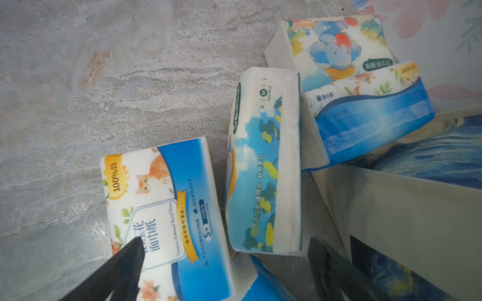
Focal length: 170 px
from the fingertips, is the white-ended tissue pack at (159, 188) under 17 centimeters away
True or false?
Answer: True
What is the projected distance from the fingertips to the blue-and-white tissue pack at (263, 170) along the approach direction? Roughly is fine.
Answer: 5 centimeters forward.
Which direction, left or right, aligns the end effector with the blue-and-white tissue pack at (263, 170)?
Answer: For the blue-and-white tissue pack at (263, 170), it's right.
